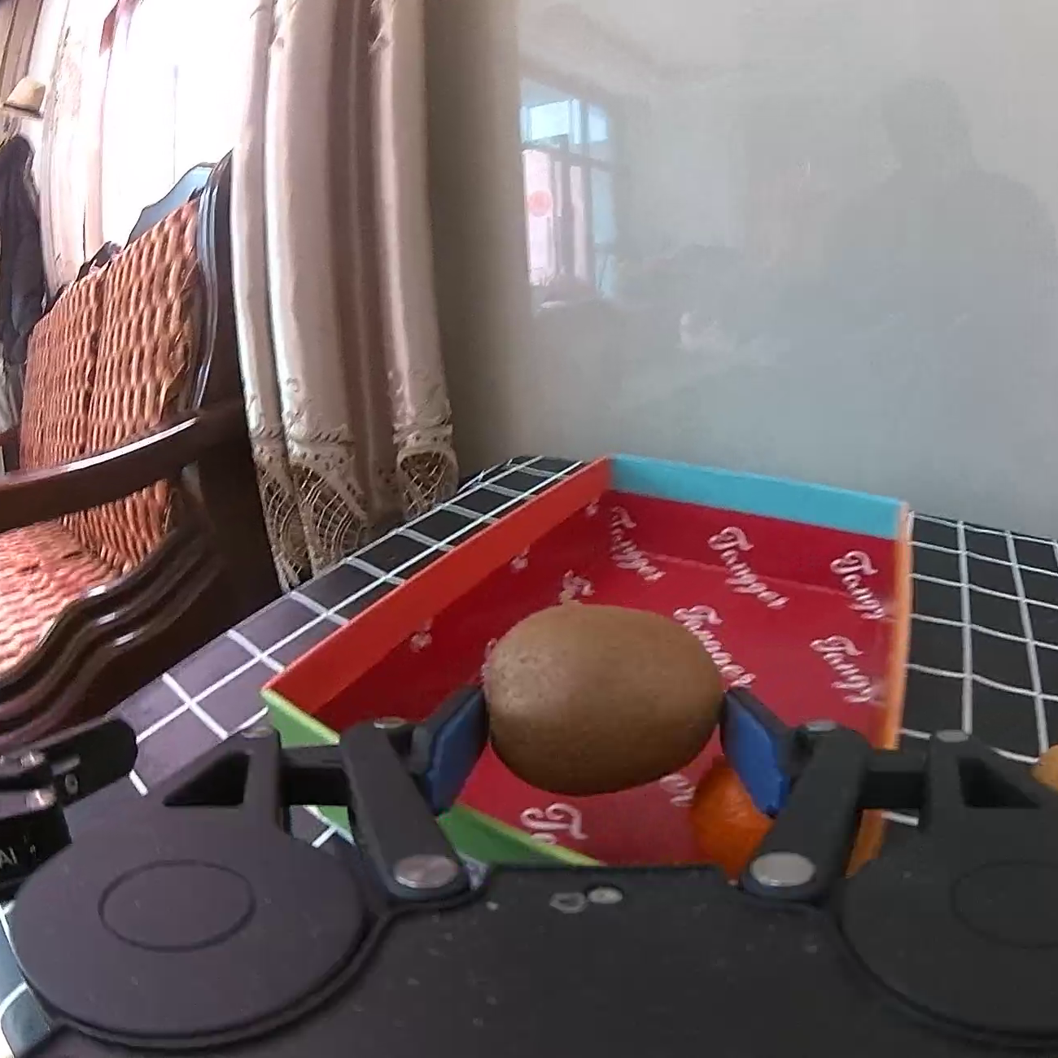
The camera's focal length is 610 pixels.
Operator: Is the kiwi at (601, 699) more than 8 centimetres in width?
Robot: no
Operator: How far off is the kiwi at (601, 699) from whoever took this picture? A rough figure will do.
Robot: roughly 11 centimetres
